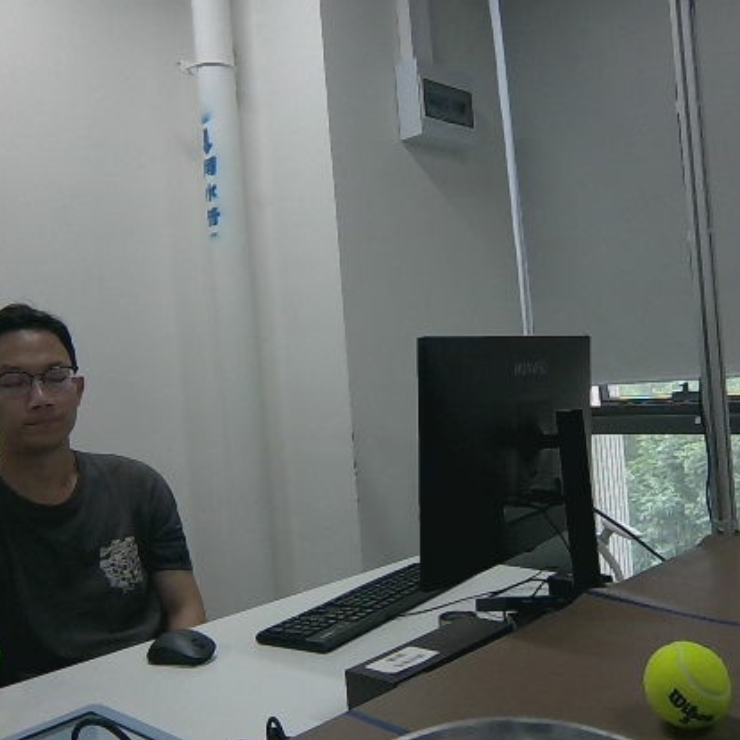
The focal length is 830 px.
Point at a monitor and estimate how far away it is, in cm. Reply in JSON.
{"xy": [503, 401], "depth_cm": 116.4}
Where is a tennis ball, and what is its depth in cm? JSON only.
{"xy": [685, 674], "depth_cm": 65.9}
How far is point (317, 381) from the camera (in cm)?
253.8
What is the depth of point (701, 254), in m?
1.323
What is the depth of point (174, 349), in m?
2.782
